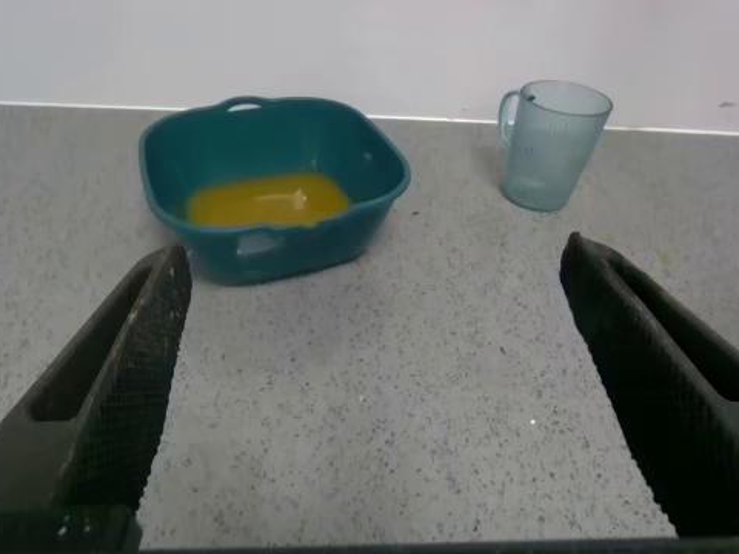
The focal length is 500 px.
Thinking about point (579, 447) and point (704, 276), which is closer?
point (579, 447)

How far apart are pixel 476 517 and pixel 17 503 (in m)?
0.270

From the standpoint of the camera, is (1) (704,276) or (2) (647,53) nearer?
(1) (704,276)

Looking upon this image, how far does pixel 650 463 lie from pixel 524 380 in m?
0.279

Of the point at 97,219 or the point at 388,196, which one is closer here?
the point at 388,196

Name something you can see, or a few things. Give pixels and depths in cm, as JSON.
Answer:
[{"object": "tub", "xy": [371, 162], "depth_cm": 47.0}]

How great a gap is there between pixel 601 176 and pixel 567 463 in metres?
0.388

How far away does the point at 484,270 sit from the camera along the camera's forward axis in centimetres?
44.7

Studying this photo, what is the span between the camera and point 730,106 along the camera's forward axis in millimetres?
672

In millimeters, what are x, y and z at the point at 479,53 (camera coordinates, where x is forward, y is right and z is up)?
(621, 135, 277)

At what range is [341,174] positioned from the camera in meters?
0.512

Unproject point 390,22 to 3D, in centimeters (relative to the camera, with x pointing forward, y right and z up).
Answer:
(59.5, 2.4, 30.5)

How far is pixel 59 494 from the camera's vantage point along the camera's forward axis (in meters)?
0.061

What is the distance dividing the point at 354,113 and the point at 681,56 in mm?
437

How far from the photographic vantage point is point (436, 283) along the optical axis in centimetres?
43.0

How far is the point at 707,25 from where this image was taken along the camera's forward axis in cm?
60.8

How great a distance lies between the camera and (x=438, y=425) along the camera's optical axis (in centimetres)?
32.6

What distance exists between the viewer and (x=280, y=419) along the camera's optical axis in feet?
1.050
